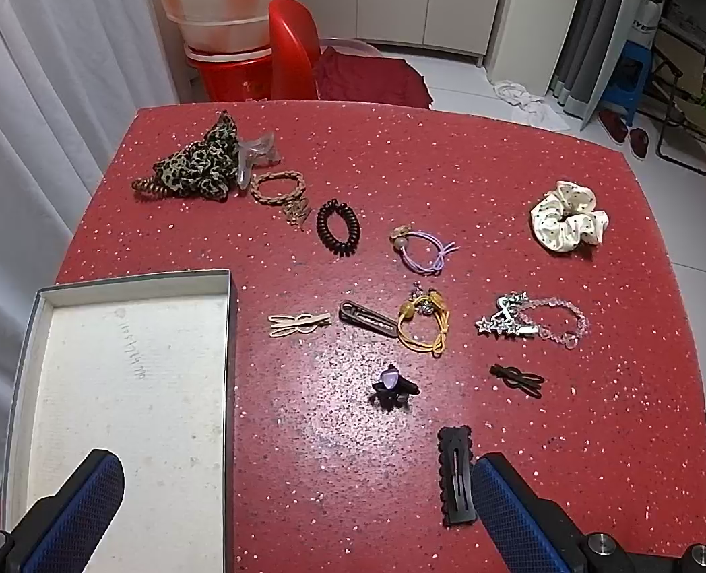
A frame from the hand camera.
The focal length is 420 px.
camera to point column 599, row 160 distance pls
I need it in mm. 533 millimeters from the camera.
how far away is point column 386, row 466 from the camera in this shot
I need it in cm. Estimated at 30.4 centimeters.
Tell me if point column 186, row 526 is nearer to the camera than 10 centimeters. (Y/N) N
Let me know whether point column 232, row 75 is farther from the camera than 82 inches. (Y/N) N
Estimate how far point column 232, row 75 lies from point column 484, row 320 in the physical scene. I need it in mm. Estimated: 1101 millimeters.
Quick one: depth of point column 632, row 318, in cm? Roughly 39.4 centimeters from the viewpoint.
